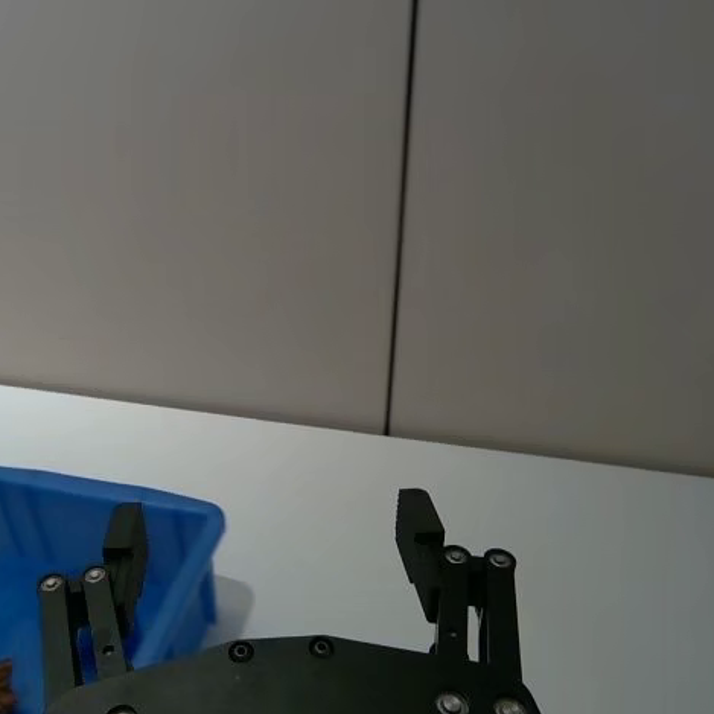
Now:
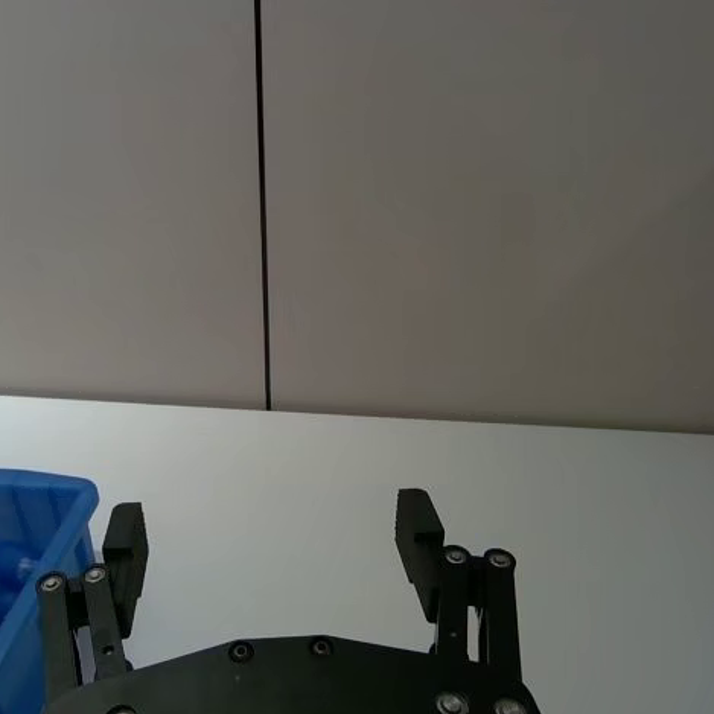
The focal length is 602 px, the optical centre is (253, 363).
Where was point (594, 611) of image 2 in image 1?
out of view
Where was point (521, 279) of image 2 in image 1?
[690, 312]
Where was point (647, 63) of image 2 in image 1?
out of view
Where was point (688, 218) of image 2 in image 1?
out of view
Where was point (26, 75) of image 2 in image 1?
[165, 86]
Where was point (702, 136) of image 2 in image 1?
out of view
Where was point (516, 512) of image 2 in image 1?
[676, 575]
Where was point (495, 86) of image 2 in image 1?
[682, 96]
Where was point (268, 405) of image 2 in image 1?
[386, 430]
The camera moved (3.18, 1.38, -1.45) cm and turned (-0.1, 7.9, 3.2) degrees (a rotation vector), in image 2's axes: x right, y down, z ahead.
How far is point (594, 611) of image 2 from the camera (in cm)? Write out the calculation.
Match in image 1: out of view, so can't triangulate
Depth by eye ~ 33.6 cm
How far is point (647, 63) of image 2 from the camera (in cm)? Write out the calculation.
Match in image 1: out of view, so can't triangulate
Depth by eye ~ 36.8 cm
